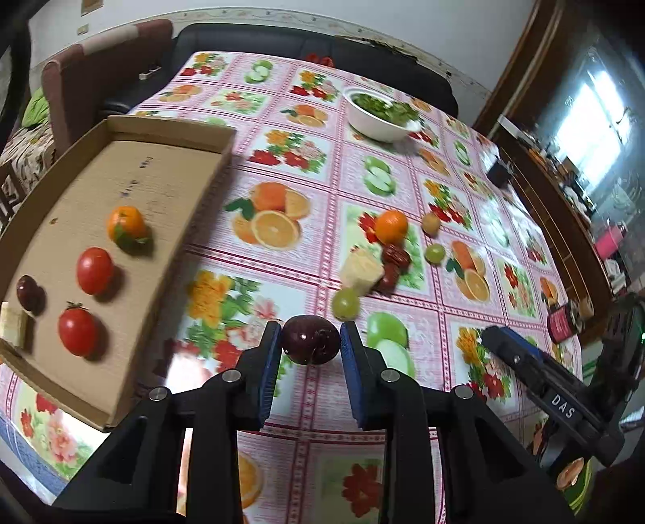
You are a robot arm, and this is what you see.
quick q: the point at 194,216 under 31 cm from the cam? Reply YES or NO. Answer: YES
Camera distance of the point at 227,380, in centimetres? Just the number. Answer: 7.6
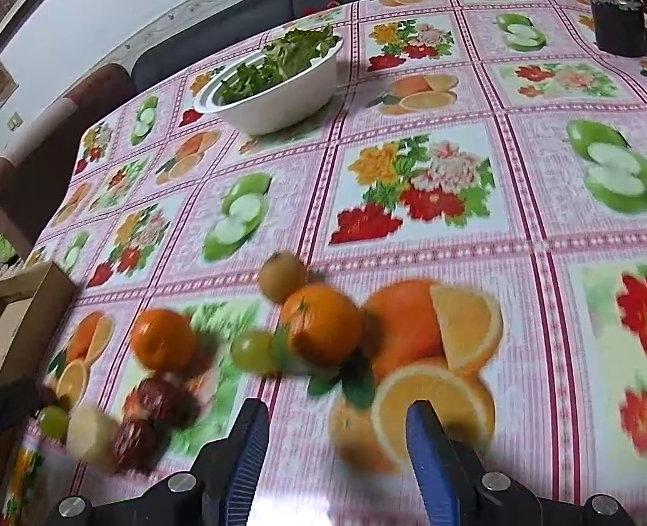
quick q: the point at 245,247 under 40 cm from the cam? Reply YES or NO. Answer: YES
Camera distance of the point at 569,171, in centimetres? Just the number. Answer: 18.2
